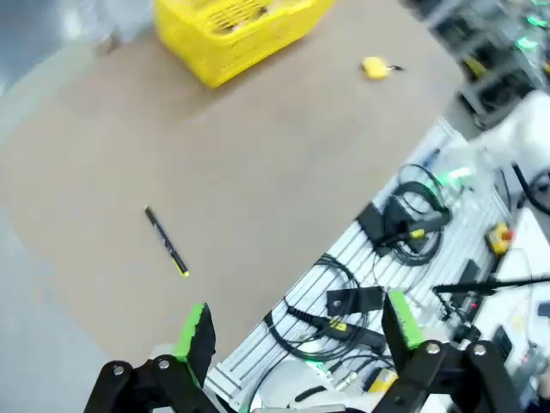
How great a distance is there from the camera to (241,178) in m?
0.553

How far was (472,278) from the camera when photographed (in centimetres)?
79.6

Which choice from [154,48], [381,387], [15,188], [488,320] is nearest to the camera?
[15,188]

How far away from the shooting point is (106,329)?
44.1 cm

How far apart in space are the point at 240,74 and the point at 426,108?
1.572 feet

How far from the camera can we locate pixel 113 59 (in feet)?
1.751

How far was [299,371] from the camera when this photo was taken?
1.911ft

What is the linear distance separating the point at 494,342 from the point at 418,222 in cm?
46.4

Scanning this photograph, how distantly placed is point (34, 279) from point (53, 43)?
1417mm

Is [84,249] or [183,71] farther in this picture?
[183,71]

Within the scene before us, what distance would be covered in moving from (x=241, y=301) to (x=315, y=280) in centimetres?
24.1

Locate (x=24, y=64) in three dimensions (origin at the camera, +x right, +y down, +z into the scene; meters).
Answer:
(-1.552, -0.906, 1.326)

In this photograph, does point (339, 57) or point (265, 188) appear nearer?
point (265, 188)

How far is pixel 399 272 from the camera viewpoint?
29.87 inches

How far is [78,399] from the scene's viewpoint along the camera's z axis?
1.039 m

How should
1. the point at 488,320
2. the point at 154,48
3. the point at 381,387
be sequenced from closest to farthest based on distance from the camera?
the point at 154,48 → the point at 381,387 → the point at 488,320

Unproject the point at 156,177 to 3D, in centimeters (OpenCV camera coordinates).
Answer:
(-20.4, -5.6, 51.6)

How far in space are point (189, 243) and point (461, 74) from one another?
0.923m

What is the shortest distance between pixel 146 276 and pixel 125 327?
3.75 inches

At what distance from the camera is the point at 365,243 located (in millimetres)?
749

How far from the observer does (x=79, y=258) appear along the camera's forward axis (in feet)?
1.493

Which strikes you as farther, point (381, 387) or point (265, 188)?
point (381, 387)

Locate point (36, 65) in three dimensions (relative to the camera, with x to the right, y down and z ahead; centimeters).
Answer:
(-143.8, -87.2, 134.2)
